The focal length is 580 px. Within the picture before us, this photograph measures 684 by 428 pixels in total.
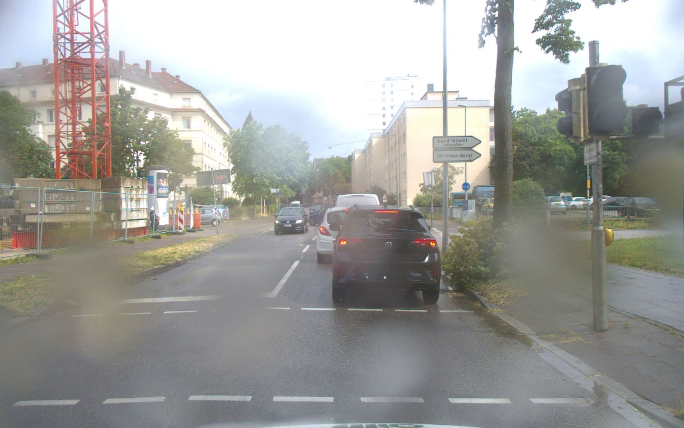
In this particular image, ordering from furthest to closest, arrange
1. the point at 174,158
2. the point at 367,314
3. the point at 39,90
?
the point at 39,90, the point at 174,158, the point at 367,314

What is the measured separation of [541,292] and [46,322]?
308 inches

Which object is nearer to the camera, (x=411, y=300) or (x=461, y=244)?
(x=411, y=300)

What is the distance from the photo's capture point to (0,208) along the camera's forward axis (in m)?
48.1

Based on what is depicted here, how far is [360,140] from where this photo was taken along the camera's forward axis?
16.9m

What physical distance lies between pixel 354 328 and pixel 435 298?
1.34 m

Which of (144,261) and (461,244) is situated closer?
(461,244)

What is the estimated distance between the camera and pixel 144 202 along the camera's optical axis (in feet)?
103

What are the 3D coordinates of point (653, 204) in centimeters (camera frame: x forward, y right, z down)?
(3747, 1994, -36)

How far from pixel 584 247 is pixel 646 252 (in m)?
2.03

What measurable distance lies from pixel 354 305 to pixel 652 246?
1035cm

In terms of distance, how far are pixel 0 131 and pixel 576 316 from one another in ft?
148

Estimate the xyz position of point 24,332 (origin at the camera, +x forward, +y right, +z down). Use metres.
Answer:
(7.72, -4.34, 1.56)

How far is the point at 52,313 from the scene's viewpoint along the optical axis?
9148mm

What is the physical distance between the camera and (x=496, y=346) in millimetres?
10531

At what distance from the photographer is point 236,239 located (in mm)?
26484

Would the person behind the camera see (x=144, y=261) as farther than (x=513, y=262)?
Yes

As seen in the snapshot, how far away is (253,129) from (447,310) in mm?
58166

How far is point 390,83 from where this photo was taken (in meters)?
16.7

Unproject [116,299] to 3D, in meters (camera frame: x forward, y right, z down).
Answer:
(10.45, -4.20, 1.54)

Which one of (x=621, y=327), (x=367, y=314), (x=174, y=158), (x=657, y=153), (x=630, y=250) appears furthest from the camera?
(x=657, y=153)

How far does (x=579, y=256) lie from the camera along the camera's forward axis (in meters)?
14.8

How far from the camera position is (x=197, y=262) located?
56.8ft
